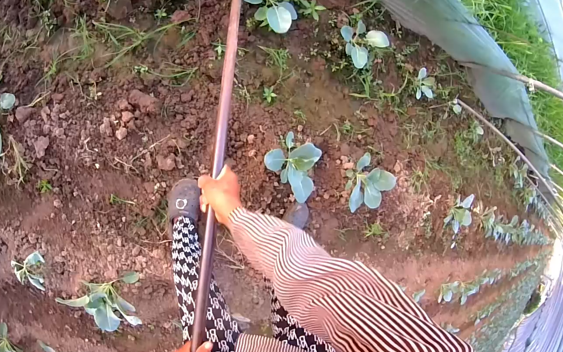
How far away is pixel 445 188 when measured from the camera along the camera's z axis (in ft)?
4.659

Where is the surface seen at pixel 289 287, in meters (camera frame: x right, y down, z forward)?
(0.018, 0.161, 0.369)

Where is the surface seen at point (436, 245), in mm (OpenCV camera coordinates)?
(1118, 457, 1611)

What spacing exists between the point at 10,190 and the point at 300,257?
44.30 inches

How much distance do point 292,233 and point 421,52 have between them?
1201mm

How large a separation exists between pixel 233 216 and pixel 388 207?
1.035 meters

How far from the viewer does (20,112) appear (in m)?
0.555

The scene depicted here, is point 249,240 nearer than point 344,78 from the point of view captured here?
Yes

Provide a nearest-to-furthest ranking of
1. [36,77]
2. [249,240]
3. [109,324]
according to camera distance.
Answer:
[249,240], [36,77], [109,324]

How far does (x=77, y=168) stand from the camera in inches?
29.34

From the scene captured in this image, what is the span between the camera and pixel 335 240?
1286mm

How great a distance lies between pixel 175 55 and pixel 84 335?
53.52 inches

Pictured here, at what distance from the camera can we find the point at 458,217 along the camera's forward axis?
1.342 m

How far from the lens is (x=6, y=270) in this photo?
61.8cm

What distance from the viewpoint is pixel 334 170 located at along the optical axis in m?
1.134

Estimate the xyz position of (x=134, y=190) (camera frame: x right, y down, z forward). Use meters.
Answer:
(-0.546, 0.053, 0.893)

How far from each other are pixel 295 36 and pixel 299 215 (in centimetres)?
72.2

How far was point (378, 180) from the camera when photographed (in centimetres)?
105.6

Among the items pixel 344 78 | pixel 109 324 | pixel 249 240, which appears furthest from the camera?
pixel 344 78

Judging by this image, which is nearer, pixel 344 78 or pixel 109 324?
pixel 109 324

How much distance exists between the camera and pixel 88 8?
60.7 cm

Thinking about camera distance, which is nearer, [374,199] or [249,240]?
[249,240]

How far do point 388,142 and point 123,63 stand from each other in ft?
3.893
